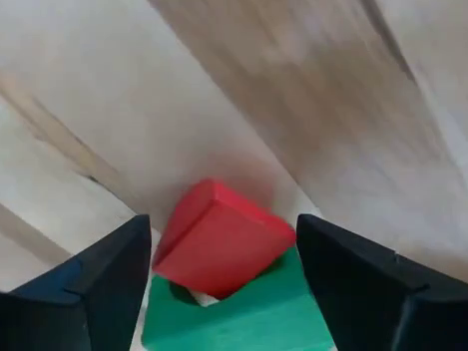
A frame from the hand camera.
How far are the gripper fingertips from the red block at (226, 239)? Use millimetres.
12 mm
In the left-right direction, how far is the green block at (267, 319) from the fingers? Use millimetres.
11 mm to the right
